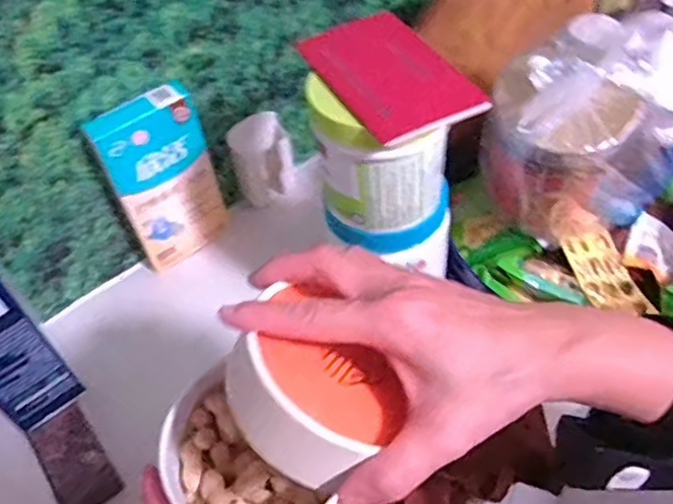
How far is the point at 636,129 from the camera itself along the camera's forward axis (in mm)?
446

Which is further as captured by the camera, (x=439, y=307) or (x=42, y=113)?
(x=42, y=113)

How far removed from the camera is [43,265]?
594 millimetres

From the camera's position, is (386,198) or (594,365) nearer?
(594,365)

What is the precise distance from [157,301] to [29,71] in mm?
255

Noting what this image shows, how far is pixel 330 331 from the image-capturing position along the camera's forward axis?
288mm

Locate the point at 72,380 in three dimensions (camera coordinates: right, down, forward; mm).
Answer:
(-212, 103, 517)

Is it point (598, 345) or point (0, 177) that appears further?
point (0, 177)

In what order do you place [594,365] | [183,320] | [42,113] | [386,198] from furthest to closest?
[183,320], [42,113], [386,198], [594,365]

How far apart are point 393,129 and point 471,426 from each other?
0.198 metres

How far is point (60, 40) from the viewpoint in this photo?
1.589 feet

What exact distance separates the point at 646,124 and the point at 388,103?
190 millimetres

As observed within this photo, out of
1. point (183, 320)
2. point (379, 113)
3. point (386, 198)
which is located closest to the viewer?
point (379, 113)

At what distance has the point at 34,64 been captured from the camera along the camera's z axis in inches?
18.97

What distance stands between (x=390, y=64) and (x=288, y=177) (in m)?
0.293

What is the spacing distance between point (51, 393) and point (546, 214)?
414 millimetres

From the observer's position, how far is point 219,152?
2.158 feet

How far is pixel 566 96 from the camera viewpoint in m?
0.439

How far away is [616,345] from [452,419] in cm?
8.4

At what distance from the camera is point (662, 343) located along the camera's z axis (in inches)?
11.50

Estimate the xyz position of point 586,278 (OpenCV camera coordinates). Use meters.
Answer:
(0.202, 0.021, 0.514)

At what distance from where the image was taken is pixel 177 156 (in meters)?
0.583

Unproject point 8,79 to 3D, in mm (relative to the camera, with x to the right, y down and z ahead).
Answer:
(-247, -130, 476)
